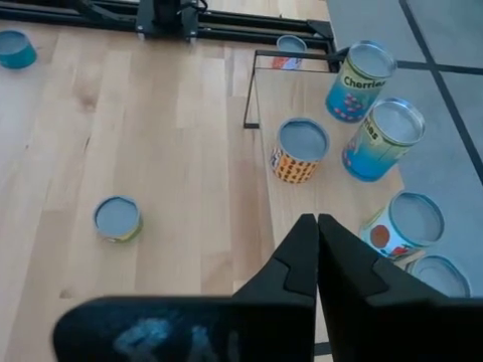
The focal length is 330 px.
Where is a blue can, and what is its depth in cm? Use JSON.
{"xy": [9, 43], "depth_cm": 58.8}
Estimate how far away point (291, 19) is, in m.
0.799
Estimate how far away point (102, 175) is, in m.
0.534
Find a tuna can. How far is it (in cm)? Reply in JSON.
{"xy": [302, 147], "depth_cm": 39.7}
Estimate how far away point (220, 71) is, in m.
0.696
